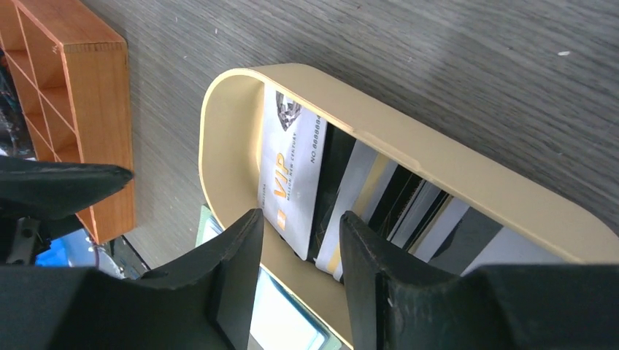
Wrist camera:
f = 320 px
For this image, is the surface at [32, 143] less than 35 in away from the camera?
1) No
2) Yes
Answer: 2
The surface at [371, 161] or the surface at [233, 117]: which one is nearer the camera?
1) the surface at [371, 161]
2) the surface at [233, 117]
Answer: 1
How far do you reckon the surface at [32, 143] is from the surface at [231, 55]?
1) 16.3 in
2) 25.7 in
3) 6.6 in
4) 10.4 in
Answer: 1
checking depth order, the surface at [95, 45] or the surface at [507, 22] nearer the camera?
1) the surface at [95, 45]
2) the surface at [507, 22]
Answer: 2
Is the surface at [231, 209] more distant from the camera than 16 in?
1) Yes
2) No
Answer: 2
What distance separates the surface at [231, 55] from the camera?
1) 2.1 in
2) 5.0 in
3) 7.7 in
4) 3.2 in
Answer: 3
